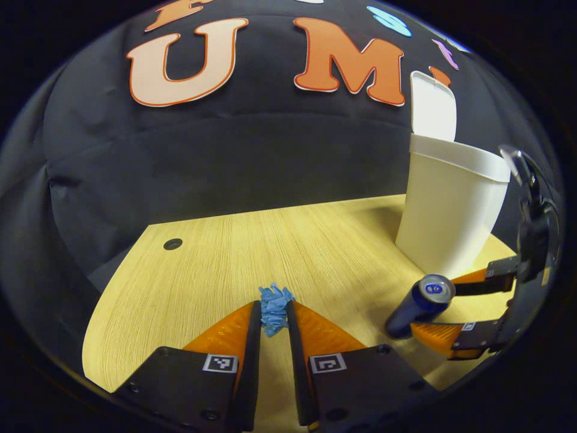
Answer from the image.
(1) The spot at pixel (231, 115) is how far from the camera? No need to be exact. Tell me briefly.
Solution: I'd say 0.38 m.
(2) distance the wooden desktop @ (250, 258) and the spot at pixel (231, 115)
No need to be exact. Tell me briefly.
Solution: 0.38 m
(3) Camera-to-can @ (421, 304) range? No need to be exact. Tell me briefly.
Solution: Estimated at 0.16 m.
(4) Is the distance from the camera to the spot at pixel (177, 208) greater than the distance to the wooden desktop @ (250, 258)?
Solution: yes
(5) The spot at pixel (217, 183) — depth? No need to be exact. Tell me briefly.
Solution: The depth is 0.49 m.
